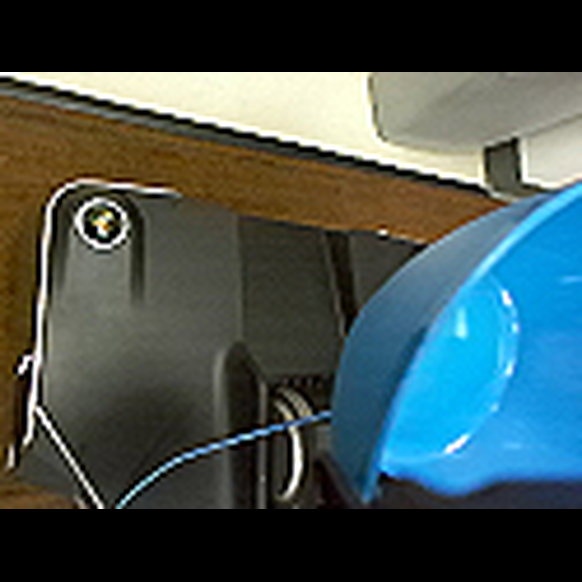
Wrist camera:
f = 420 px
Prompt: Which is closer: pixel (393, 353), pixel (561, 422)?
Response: Pixel (393, 353).

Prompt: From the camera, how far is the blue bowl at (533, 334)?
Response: 8.0 in.

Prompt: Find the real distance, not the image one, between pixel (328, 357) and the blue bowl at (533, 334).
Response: 16.9 in.

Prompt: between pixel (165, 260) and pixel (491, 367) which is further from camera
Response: Pixel (165, 260).

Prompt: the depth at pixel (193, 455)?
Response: 17.5 in.

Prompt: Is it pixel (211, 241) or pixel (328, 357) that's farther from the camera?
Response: Pixel (328, 357).

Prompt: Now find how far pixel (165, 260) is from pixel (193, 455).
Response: 8.8 in.

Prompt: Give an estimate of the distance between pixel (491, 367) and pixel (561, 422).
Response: 1.5 in.

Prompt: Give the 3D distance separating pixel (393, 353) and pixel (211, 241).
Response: 16.0 in.

